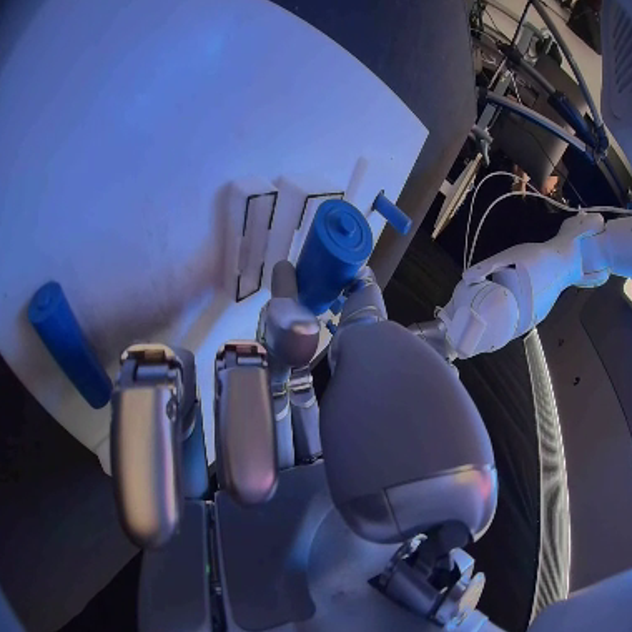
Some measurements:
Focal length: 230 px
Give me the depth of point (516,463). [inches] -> 39
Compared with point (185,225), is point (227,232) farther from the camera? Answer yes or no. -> Yes.
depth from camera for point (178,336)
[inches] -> 5
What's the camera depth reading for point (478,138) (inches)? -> 36
